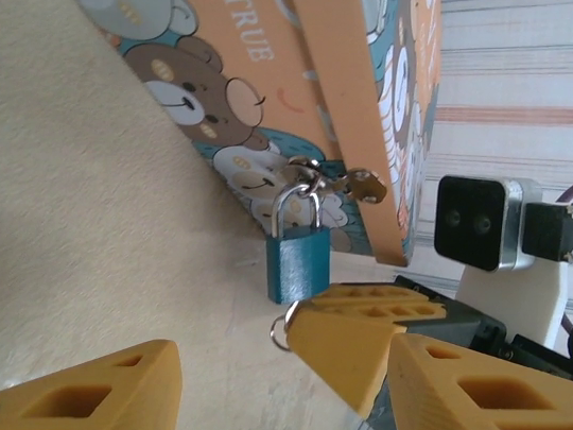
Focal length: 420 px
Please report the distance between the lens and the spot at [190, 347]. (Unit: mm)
167
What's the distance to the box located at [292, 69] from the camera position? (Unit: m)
0.103
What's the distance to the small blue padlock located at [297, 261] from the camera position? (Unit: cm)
14.4
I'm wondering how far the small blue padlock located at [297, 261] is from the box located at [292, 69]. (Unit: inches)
2.6
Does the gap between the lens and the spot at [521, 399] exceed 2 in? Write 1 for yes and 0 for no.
1
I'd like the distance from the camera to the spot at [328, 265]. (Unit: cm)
15.7
